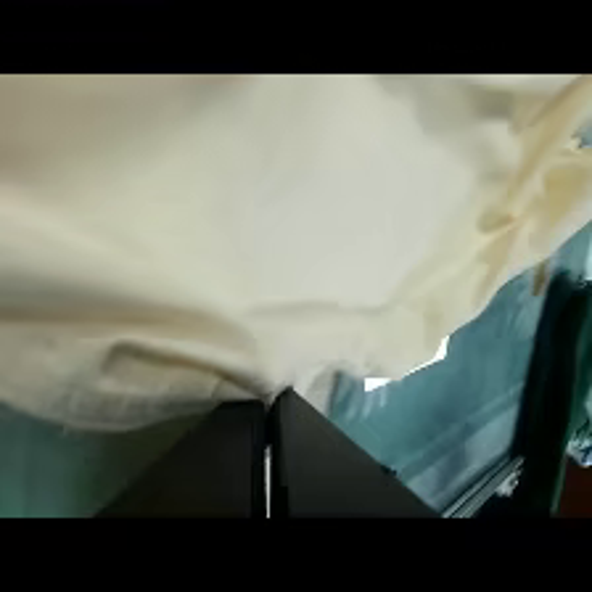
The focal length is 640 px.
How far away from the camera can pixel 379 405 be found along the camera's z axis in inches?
16.01

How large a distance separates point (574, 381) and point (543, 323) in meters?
0.07

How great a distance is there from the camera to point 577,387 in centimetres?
67.4

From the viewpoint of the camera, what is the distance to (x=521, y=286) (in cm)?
58.9

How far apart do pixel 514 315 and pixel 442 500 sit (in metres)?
0.18

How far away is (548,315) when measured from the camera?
2.230 feet

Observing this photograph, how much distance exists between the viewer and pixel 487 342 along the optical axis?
0.55m

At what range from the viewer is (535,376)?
0.69 metres

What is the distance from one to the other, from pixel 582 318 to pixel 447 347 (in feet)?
0.91

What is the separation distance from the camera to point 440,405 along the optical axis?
493 millimetres

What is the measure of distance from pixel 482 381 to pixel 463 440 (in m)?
0.05

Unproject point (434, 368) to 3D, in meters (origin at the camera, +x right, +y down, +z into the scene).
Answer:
(0.117, 0.046, 0.466)

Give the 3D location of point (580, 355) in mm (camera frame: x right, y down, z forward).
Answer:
(322, 52, 672)

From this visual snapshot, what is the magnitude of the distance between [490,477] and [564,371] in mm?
145

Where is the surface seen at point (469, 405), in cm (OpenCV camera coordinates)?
(16.6, 8.5, 54.4)

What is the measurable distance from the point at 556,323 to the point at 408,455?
0.32 metres

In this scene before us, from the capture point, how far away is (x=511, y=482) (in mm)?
665

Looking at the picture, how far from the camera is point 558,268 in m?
0.67
